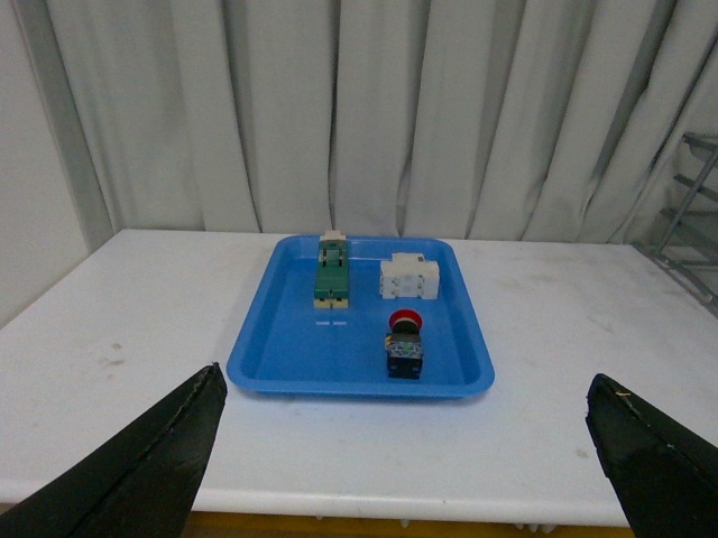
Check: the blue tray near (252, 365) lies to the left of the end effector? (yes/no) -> yes
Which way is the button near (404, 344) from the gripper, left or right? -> right
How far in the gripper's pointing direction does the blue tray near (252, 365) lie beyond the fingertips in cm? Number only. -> 28.0
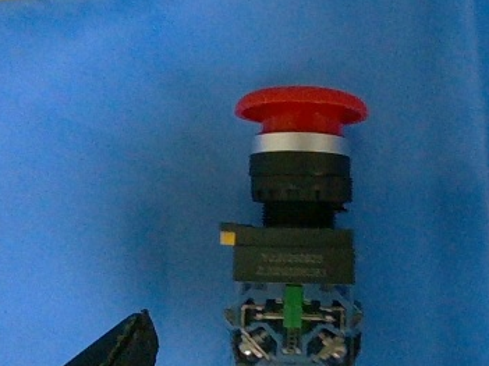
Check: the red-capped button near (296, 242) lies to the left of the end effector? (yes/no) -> yes
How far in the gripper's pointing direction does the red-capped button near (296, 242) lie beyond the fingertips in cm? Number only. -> 4.4
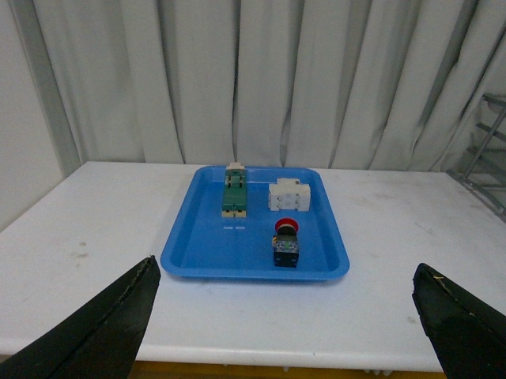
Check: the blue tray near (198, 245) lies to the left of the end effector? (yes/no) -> yes
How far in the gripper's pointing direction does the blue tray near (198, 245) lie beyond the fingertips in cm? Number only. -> 32.1
